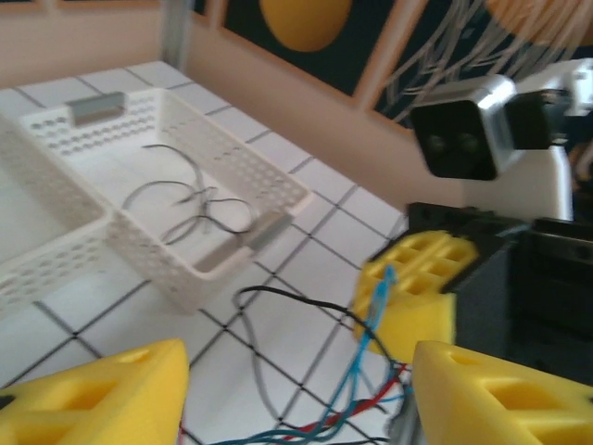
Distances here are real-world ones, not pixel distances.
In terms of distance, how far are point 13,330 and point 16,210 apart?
0.15m

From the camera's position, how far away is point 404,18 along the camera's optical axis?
0.58 m

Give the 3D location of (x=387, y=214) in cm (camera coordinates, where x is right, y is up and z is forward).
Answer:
(16.4, 1.8, 64.5)

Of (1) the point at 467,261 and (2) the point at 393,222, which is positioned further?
(2) the point at 393,222

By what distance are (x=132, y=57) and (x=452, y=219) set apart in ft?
2.48

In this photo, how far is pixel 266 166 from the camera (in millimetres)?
497

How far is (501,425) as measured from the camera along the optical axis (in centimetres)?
5.7

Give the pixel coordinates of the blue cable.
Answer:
(382, 302)

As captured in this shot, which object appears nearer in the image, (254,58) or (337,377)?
(337,377)

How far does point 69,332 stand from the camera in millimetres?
337

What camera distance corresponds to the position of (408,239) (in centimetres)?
17.8

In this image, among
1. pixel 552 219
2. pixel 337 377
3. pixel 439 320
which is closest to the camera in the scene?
pixel 439 320

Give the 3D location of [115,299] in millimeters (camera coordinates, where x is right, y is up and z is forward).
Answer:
(-184, -77, 374)

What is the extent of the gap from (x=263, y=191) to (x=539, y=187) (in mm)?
386

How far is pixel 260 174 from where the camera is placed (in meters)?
0.51

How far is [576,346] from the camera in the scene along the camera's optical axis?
151mm

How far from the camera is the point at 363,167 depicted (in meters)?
0.73

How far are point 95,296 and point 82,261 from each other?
0.123 feet
